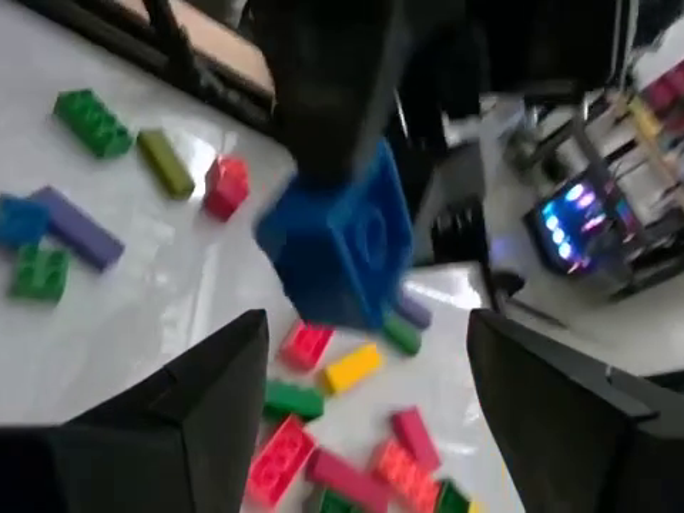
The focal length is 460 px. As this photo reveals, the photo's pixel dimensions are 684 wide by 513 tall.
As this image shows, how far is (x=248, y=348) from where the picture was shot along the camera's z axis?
87 mm

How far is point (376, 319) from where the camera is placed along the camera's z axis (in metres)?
0.099

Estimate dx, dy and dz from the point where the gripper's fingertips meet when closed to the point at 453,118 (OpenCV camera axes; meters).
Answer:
(0.039, -0.072, 0.073)

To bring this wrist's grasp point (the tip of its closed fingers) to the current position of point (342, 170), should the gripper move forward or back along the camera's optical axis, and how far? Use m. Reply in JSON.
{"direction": "back", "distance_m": 0.018}

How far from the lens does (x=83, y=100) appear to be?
1.331 feet

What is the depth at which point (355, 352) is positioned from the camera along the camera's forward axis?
458 millimetres

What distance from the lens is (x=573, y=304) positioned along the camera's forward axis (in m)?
3.349

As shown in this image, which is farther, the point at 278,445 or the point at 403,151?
the point at 278,445

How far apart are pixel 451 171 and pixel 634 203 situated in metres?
3.570

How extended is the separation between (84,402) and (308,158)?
286 millimetres

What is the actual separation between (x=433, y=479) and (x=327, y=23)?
0.417 metres

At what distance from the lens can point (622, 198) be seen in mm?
3126

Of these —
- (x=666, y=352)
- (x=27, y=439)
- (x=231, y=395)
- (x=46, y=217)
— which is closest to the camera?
(x=27, y=439)

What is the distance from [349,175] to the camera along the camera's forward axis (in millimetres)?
91

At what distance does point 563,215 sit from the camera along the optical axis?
11.094 ft

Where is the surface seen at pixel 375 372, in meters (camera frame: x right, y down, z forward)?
(0.034, 0.121, 0.483)

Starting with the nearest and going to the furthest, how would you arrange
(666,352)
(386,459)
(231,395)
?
1. (231,395)
2. (386,459)
3. (666,352)

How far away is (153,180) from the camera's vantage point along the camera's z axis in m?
0.431

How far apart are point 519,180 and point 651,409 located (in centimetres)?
399.3

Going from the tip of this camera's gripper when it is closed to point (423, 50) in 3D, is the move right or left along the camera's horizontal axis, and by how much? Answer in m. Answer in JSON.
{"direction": "right", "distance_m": 0.023}

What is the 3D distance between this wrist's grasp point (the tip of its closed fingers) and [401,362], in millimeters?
423

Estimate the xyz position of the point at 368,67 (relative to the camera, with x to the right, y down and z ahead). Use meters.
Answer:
(0.006, -0.043, 0.106)

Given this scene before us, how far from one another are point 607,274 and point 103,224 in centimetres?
356.9

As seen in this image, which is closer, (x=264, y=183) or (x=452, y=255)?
(x=452, y=255)

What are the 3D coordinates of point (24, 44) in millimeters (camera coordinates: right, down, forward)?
(-300, -200, 418)

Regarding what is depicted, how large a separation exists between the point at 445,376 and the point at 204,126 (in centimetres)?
40.3

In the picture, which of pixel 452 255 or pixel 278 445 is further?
pixel 278 445
